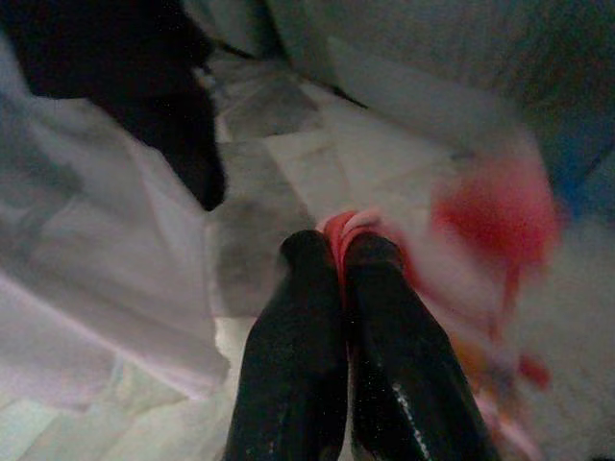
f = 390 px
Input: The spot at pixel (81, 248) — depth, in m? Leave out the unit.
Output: 0.387
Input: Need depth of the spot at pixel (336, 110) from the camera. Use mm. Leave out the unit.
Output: 903
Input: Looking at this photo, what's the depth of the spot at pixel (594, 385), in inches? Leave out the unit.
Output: 22.4
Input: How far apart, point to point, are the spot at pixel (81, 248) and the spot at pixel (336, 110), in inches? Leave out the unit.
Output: 26.1
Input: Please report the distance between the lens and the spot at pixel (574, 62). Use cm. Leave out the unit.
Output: 44.9
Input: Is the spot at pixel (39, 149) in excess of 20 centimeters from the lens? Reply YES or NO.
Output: YES
